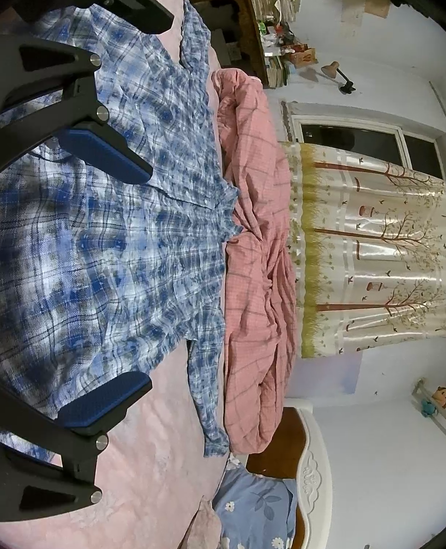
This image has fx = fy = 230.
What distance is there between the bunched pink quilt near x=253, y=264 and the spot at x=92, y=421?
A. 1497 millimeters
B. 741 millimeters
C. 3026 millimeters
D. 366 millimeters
B.
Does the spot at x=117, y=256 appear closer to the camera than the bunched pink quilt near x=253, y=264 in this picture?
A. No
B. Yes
B.
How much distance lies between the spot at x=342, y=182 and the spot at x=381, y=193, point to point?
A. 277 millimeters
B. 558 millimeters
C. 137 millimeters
A.
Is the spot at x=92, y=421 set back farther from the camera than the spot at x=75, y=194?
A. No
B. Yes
A.
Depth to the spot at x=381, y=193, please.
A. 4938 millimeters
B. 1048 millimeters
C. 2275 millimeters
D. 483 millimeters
B.
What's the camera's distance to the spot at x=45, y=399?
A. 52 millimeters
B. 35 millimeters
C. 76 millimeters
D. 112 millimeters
D.
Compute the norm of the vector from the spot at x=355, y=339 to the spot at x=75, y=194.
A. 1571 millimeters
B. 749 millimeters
A.
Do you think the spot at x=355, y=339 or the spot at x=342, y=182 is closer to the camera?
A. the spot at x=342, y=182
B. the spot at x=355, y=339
A.
